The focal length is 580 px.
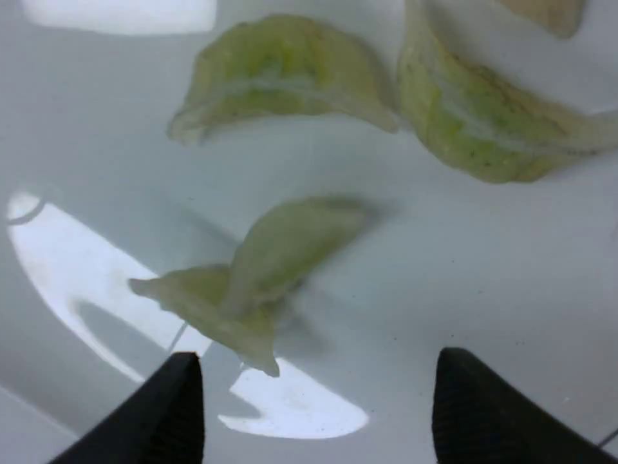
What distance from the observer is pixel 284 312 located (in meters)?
0.19

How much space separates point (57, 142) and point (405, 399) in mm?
140

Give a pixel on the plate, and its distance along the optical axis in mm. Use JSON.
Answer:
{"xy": [515, 290], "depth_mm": 178}

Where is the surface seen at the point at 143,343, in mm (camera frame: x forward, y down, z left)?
(204, 39, 59)

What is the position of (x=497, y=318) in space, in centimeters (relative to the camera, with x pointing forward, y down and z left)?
(18.3, 2.7, -5.8)

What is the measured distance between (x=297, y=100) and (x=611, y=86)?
79mm

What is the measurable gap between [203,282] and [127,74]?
6.8 cm

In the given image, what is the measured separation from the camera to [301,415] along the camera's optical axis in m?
0.21

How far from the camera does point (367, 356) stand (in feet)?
0.64

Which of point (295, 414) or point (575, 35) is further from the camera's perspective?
point (295, 414)

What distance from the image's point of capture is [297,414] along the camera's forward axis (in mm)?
208

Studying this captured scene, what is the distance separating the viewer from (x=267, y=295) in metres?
0.18

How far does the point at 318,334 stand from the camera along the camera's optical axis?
7.57 inches

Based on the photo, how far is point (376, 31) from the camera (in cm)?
15.2

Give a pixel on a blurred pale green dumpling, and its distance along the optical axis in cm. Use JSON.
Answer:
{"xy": [258, 270], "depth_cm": 18.1}

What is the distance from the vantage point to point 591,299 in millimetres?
177

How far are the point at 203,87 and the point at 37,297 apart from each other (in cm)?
9.9
